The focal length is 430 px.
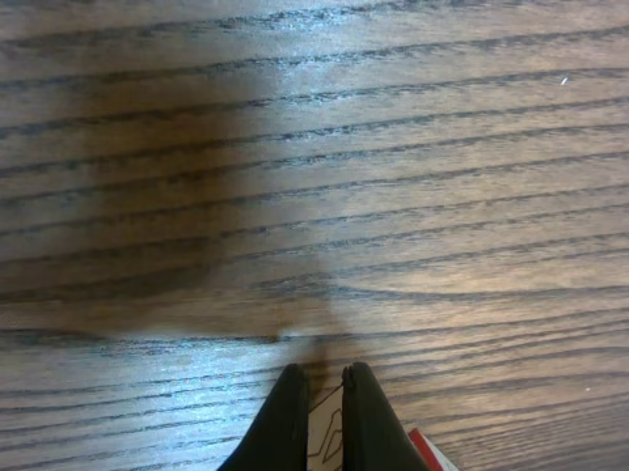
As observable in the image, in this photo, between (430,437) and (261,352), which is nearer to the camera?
(261,352)

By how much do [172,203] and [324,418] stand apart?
7.0 centimetres

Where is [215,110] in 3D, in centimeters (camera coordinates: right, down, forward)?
(-2.0, -2.6, 8.8)

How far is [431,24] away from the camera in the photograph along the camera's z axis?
0.307 ft

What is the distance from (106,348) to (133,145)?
0.153 ft

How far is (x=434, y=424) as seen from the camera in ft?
0.42

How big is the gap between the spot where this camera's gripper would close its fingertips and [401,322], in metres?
0.03

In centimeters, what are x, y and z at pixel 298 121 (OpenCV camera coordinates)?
(-0.4, -2.5, 9.3)

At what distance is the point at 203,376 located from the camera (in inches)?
4.14

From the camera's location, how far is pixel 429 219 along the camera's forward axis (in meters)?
0.11

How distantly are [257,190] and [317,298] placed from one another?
3.1 centimetres

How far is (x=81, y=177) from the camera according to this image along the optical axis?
0.282 feet

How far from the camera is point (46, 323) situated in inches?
3.64

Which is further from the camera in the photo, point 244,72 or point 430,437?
point 430,437

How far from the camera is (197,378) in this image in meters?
0.10

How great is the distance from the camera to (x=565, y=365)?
0.440 ft

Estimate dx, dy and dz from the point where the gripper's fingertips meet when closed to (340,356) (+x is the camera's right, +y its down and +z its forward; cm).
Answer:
(0.7, -0.2, 1.7)

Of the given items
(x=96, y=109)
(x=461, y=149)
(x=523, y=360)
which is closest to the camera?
(x=96, y=109)

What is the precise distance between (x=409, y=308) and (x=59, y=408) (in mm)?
89

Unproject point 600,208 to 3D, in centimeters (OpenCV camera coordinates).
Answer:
(8.1, -0.8, 11.9)

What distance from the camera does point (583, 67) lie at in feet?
0.34

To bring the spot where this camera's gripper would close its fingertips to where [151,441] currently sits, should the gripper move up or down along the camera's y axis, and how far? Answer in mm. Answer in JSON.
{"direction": "down", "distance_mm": 18}

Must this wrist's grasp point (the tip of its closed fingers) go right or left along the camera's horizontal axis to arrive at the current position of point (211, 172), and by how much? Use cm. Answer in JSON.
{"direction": "left", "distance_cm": 2.2}

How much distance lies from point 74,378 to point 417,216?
9.0 centimetres

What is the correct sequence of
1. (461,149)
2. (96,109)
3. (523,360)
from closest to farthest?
1. (96,109)
2. (461,149)
3. (523,360)
